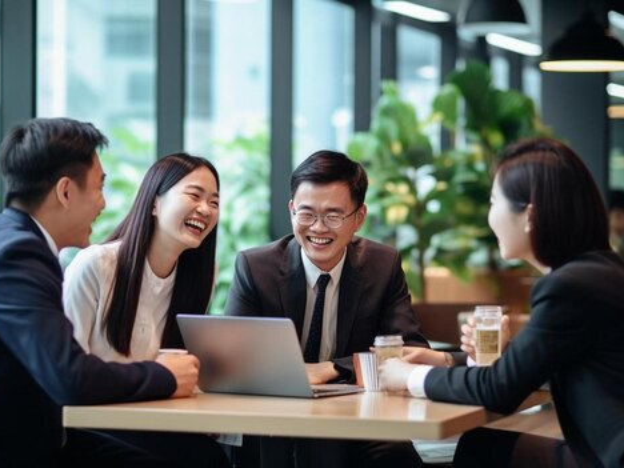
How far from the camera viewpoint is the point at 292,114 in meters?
8.28

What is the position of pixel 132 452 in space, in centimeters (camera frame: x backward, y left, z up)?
(-339, 49, -59)

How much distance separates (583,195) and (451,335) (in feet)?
13.2

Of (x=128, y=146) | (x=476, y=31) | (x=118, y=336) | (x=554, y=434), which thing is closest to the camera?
(x=118, y=336)

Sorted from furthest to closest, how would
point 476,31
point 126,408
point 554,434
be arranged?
point 476,31, point 554,434, point 126,408

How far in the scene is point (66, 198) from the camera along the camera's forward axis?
3071 mm

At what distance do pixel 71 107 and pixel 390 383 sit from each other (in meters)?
6.33

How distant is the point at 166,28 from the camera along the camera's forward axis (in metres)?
6.94

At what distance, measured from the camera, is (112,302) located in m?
3.58

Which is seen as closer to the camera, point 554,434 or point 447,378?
point 447,378

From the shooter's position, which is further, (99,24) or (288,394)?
(99,24)

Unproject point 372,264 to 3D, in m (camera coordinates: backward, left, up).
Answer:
(-3.99, -0.19, -0.10)

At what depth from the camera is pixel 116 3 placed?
9.61m

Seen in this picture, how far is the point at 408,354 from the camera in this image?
345 cm

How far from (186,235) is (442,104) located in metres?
6.01

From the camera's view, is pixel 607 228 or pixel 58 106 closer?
pixel 607 228

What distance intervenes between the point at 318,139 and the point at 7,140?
7610 millimetres

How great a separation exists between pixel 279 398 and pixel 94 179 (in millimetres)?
717

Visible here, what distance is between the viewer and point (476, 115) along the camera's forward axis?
953cm

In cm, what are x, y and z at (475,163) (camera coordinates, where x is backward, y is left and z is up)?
(-998, -130, 56)

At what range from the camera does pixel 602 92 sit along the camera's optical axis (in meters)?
9.61

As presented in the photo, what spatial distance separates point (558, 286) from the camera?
289 centimetres

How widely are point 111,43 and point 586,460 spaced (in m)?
7.35
